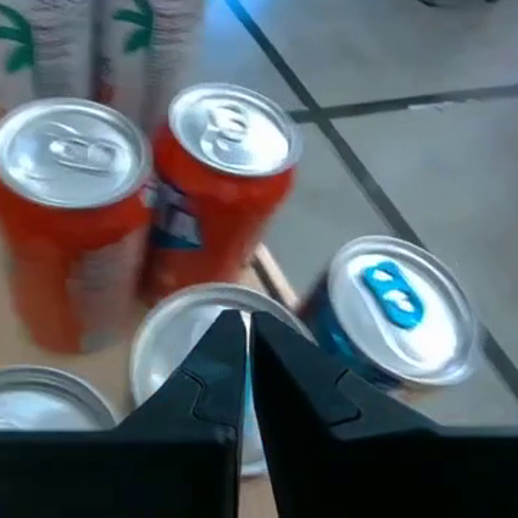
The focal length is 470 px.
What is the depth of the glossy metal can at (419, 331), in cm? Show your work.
Real size ≈ 5.2 cm
Opposite edges: (329, 266), (472, 370)
Size in pixels = √((472 − 329)² + (370 − 266)²) = 177 px
Depth = focal length × real size ÷ size in pixels = 470 × 5.2 ÷ 177 = 13.8 cm
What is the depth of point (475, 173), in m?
1.892
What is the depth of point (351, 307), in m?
0.142
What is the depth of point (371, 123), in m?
1.929
